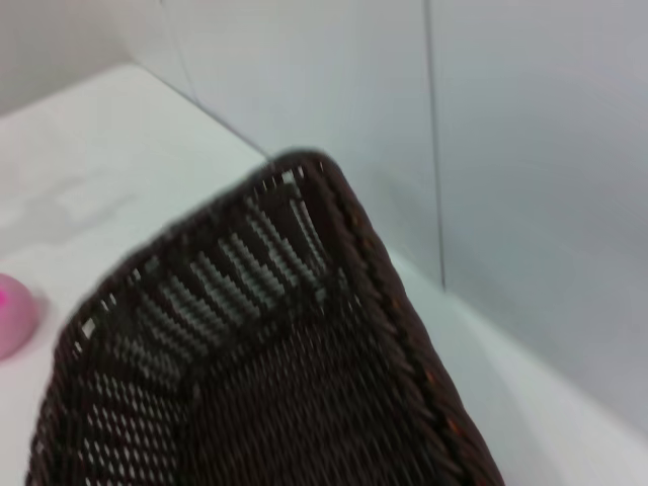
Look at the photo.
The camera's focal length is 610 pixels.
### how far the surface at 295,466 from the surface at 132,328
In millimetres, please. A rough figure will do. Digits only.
152

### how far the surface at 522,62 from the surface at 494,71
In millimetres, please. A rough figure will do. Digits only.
20

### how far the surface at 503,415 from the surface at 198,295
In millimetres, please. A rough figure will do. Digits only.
232

